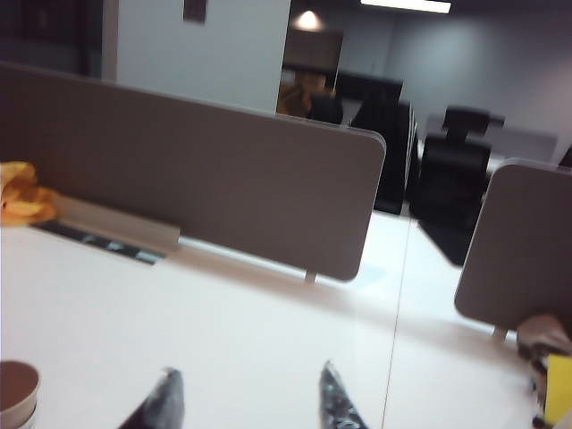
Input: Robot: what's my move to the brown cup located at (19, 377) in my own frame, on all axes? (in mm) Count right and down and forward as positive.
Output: (-257, 257, 183)
